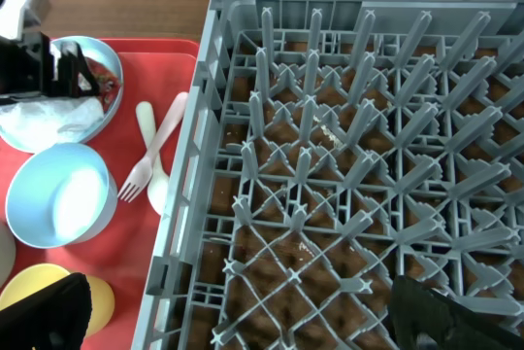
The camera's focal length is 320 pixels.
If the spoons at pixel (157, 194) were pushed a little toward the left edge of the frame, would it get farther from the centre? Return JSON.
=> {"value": "yes"}
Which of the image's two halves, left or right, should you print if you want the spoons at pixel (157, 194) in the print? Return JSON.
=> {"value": "left"}
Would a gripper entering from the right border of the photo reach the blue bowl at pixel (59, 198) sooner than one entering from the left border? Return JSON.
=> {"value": "no"}
